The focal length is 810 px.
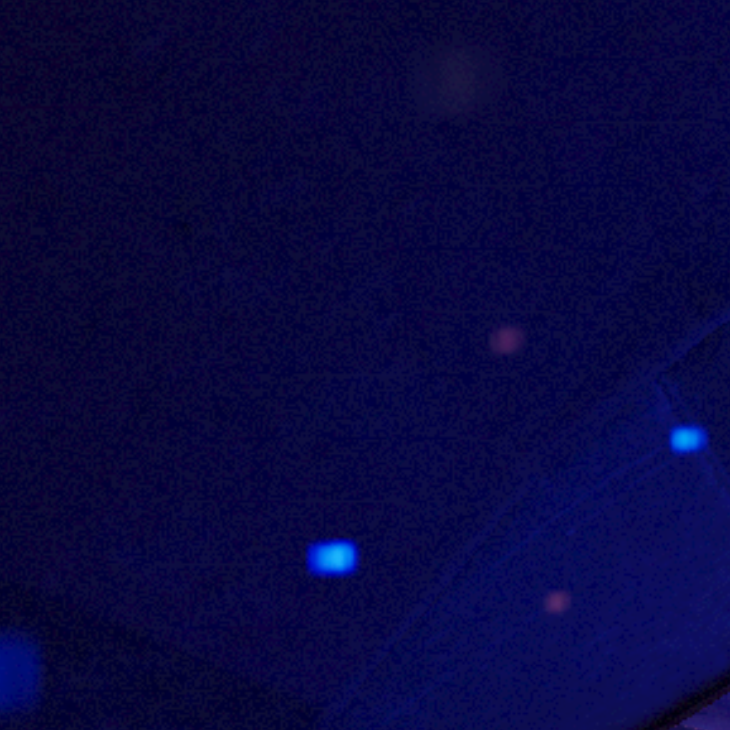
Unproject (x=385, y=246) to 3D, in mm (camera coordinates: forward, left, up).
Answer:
(2512, -87, 335)

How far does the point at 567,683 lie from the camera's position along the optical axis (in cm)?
610

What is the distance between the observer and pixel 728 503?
5182mm

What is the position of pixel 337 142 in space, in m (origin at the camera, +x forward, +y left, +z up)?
(2.33, 0.04, 0.57)

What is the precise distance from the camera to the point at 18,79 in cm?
206

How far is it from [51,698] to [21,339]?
1040 mm

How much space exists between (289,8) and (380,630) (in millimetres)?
2077

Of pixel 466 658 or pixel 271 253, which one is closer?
pixel 271 253

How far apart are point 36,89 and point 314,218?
2.26 feet

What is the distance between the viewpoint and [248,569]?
2.72 metres

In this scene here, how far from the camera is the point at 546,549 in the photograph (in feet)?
16.6

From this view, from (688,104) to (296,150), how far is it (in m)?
1.18

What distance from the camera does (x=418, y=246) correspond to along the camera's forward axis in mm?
2541

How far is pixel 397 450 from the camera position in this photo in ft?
9.25

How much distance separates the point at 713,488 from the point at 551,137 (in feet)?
11.3

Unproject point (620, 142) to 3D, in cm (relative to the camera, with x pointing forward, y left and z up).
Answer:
(255, -81, 69)

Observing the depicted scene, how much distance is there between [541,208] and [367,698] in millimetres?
4197

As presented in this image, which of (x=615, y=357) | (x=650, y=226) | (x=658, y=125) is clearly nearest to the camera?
(x=658, y=125)

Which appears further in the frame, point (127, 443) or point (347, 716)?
point (347, 716)

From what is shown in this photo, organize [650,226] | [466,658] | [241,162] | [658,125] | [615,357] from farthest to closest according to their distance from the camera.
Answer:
1. [466,658]
2. [615,357]
3. [650,226]
4. [658,125]
5. [241,162]

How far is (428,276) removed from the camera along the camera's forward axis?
2.60 meters

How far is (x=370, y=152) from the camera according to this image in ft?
7.78

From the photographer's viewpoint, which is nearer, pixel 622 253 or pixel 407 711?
pixel 622 253
